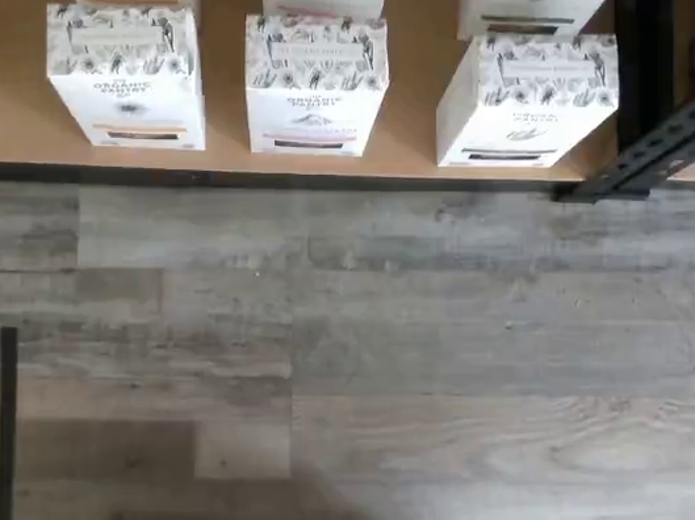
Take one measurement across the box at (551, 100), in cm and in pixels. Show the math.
True span ≈ 17.3 cm
Opposite edges: (442, 100), (618, 100)
Apparent span = 618 - 442 = 176 px
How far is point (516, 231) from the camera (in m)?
0.92
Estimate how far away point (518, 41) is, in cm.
67.3
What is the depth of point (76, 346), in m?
0.89
